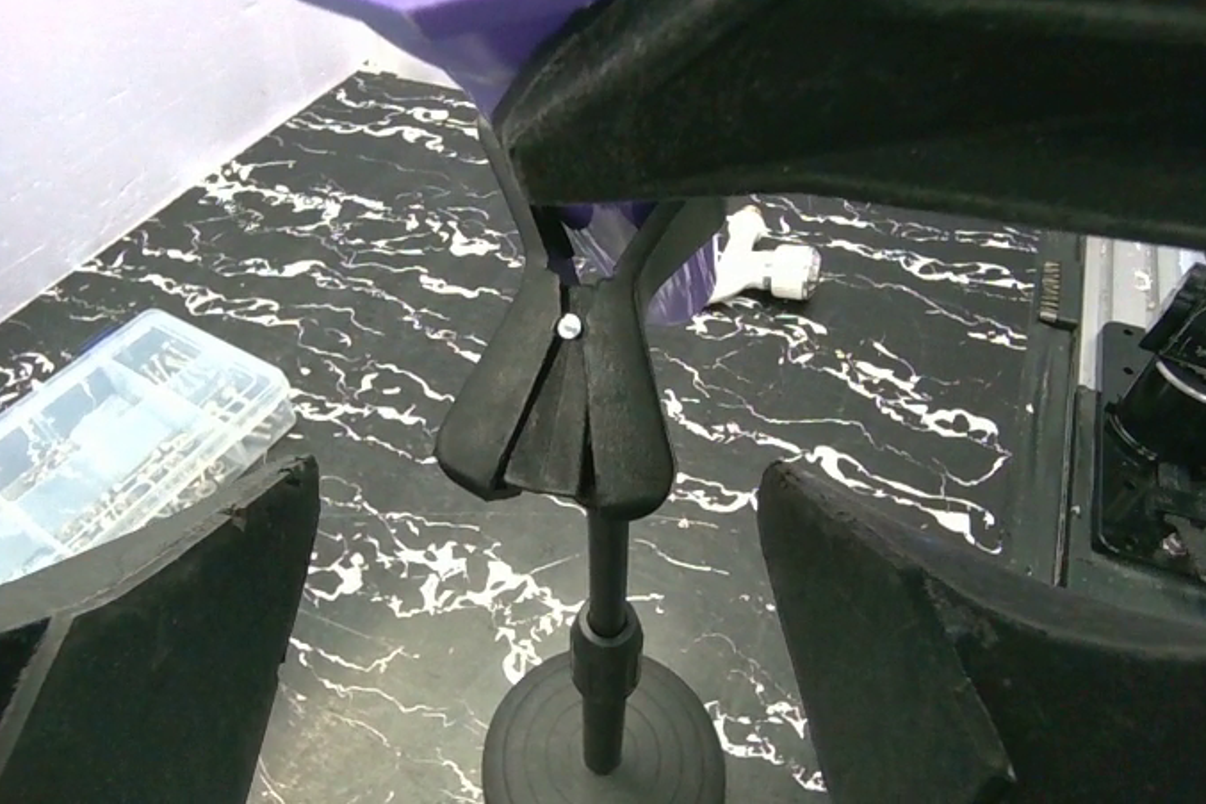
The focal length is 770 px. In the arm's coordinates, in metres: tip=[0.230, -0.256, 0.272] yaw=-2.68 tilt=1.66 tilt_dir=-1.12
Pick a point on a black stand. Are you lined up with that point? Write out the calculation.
Black stand: pixel (601, 731)
Going straight down, the gripper lands at: (534, 475)
Gap right in the picture ≈ 0.017 m
Gap up in the picture ≈ 0.022 m (as if seen from straight overhead; perspective puts the point's pixel below the landing spot)
Picture right, in the arm's axes = (cos(yaw), sin(yaw)) = (cos(-2.68), sin(-2.68)) = (-0.895, -0.445)
Picture up, in the arm's axes = (-sin(yaw), cos(yaw)) = (0.445, -0.895)
Move = gap right × picture right + gap up × picture up = 0.017 × (-0.895, -0.445) + 0.022 × (0.445, -0.895) = (-0.005, -0.027) m
New position = tip + move = (0.230, -0.256) + (-0.005, -0.027) = (0.225, -0.283) m
Distance to move = √((-0.005)² + (-0.027)²) = 0.027 m
Lined up (within 0.02 m)? 0.027 ≥ 0.02, so no
